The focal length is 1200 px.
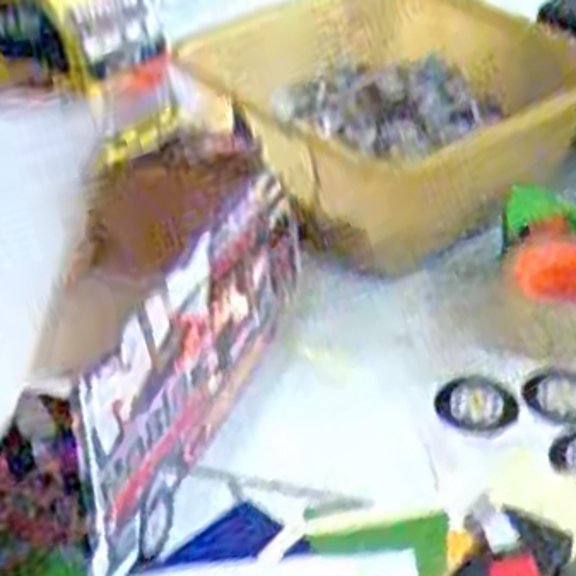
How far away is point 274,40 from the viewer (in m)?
1.04

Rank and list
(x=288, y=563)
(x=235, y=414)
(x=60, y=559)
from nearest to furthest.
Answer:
(x=60, y=559) → (x=288, y=563) → (x=235, y=414)

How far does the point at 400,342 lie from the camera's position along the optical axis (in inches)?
32.62

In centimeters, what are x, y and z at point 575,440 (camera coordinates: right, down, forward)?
(18.4, 9.8, 76.3)

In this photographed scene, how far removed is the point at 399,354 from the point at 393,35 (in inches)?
12.24

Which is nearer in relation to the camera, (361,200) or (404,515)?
(404,515)

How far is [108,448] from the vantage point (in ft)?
1.95

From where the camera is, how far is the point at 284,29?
1041 mm

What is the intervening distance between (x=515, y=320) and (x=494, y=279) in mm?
39

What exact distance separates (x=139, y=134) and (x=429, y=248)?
0.965ft

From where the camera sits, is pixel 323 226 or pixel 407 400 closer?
pixel 407 400

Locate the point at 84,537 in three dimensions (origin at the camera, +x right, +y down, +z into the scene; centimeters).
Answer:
(-9.9, 12.2, 59.8)

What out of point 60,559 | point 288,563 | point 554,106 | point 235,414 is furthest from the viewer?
point 554,106

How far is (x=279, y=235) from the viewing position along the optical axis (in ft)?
2.84

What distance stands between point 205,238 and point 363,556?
20.9 centimetres

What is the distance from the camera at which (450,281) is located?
2.871 feet

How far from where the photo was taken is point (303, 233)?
0.88m

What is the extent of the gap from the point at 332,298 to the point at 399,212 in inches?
3.16

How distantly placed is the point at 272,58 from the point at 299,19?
43mm

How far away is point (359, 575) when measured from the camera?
0.70 m

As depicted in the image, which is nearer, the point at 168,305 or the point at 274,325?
the point at 168,305

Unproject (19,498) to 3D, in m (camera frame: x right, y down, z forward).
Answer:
(-0.125, 0.098, 0.576)

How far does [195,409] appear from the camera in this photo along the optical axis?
68.5 centimetres
